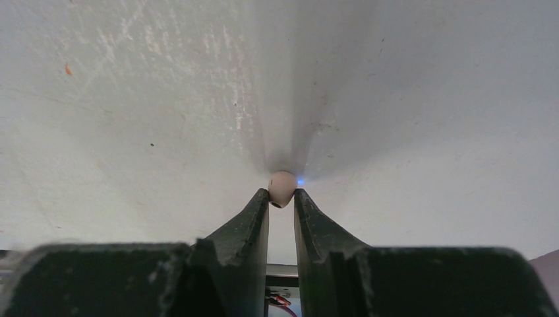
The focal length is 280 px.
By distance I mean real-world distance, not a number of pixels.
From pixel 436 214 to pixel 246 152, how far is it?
13.4 centimetres

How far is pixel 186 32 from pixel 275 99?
0.038 meters

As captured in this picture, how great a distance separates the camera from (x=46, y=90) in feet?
0.355

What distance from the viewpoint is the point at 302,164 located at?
14.2 centimetres

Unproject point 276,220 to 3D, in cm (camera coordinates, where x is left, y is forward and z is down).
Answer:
(0.4, 20.3, 4.4)

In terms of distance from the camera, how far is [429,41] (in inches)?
3.38

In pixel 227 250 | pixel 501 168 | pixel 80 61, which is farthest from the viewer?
pixel 501 168

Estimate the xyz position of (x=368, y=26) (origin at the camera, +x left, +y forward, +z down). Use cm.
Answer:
(-2.5, 8.3, -3.9)

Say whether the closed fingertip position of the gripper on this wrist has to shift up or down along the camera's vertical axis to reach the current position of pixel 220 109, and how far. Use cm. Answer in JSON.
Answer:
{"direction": "up", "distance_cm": 3.7}

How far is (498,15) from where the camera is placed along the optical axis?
0.258ft

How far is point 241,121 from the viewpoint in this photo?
0.389 ft

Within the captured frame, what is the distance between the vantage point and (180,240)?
246mm

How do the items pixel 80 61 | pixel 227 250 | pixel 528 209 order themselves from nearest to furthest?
pixel 227 250 < pixel 80 61 < pixel 528 209

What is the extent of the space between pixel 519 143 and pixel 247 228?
12.2 cm

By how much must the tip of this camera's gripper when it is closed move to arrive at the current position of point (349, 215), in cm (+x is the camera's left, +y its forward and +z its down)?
(-4.6, 4.1, 2.0)

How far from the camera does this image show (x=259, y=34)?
0.283 ft

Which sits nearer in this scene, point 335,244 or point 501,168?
point 335,244

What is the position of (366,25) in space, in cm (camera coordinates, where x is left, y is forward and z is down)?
(-2.5, 8.3, -3.9)

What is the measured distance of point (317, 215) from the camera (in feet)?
0.334

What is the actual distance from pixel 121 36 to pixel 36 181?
136mm

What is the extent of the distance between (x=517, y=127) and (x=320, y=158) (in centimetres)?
8.2

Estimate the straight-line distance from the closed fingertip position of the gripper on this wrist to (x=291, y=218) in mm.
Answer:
55

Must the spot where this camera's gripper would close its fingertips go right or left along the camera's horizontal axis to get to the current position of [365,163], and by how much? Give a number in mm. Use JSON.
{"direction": "right", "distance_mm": 42}

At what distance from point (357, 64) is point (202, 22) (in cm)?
5.0

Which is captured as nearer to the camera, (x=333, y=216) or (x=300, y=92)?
(x=300, y=92)

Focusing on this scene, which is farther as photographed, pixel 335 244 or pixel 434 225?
pixel 434 225

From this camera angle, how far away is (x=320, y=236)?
0.083m
